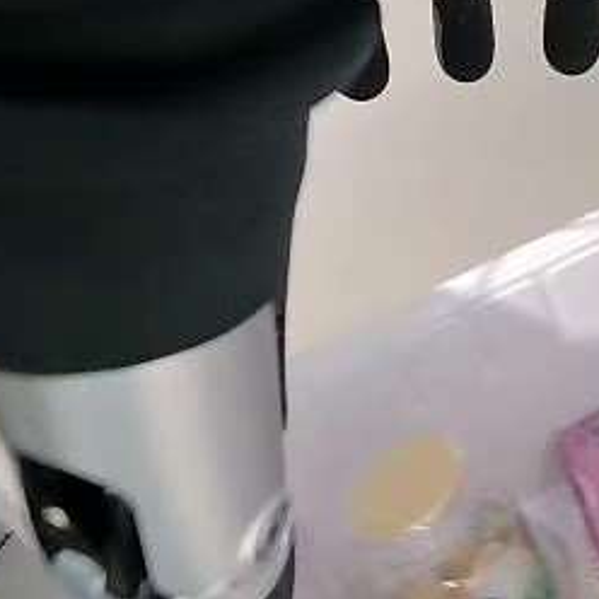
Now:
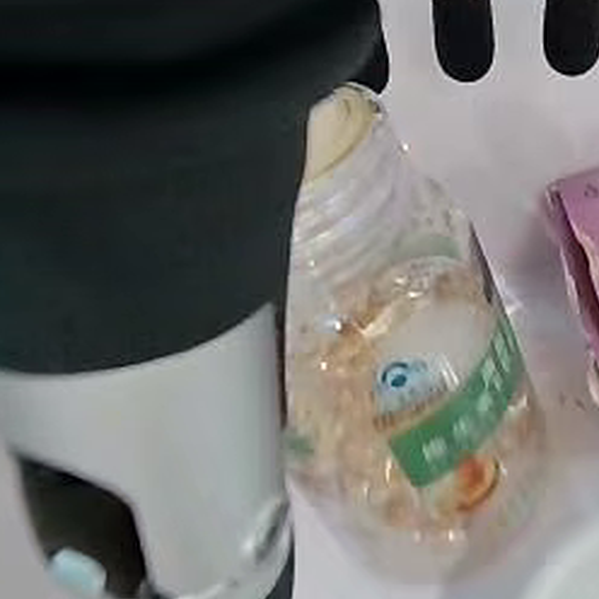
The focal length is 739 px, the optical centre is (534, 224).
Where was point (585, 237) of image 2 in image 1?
[582, 479]
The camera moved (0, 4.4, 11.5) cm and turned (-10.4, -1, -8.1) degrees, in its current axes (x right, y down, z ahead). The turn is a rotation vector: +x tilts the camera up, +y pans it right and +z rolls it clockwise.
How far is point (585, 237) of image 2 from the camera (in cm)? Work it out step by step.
Match in image 1: (582, 479)
Lens distortion: small
Corrected for the turn = (582, 479) rotated by (10.4, 1, 8.1) degrees = (567, 342)
Disparity in y = 342 - 237 = 105 px
Pixels from centre = 342 - 224 = 118 px
Depth = (focal length × move down - pixels from centre × move ahead) / disparity = (739 × 4.4 - 118 × 11.5) / 105 = (3251.6 - 1357) / 105 = 1894.6 / 105 = 18.0 cm
